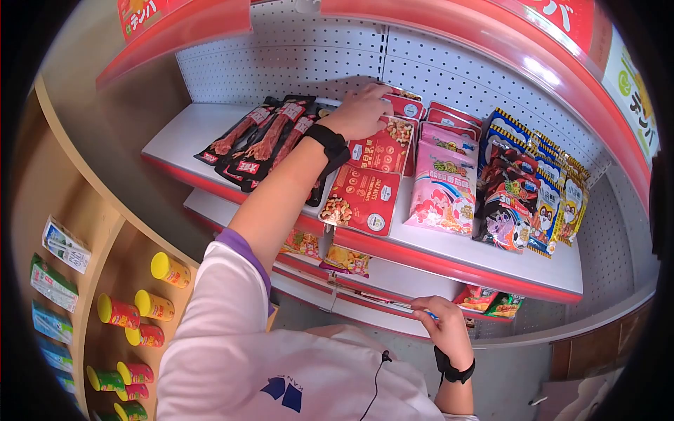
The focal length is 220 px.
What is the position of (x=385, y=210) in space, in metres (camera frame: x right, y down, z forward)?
(0.079, 0.007, 0.351)

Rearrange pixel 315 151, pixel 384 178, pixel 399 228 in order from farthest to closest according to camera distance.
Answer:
pixel 384 178 > pixel 399 228 > pixel 315 151

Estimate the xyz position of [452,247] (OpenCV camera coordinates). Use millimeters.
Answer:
(189, 68, 315)

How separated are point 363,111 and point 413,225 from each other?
19.7 cm

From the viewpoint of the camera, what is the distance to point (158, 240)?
0.338 m

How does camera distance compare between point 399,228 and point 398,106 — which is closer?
point 399,228

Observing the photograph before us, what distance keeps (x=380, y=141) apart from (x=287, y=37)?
319mm

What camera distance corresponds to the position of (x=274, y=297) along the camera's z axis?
1.289m

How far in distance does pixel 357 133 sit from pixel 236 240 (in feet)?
0.715

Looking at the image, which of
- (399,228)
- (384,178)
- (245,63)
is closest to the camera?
(399,228)

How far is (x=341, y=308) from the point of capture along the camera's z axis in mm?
1116

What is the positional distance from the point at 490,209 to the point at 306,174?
1.038 ft

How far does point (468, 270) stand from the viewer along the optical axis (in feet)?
1.003

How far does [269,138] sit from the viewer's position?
14.91 inches

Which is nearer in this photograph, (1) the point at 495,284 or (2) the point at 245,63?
(1) the point at 495,284

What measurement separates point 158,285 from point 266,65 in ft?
2.236

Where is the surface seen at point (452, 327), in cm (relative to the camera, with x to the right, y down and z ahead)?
(17.6, 18.7, 25.8)

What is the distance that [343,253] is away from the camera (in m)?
0.578

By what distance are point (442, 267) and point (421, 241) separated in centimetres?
6.1

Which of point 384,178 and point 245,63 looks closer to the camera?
point 384,178

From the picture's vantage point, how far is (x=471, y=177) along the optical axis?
0.343 m

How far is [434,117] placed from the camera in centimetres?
40.4

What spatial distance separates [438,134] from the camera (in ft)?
1.274
